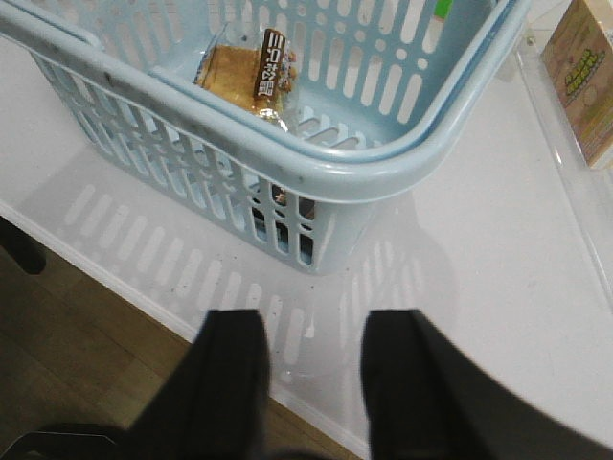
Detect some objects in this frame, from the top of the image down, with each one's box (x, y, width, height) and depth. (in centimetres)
1. light blue plastic basket: [0, 0, 530, 273]; 44.4 cm
2. brown cardboard box: [543, 0, 70, 169]; 45.5 cm
3. clear plastic tray: [517, 1, 96, 307]; 43.6 cm
4. packaged brown snack: [194, 23, 104, 109]; 41.1 cm

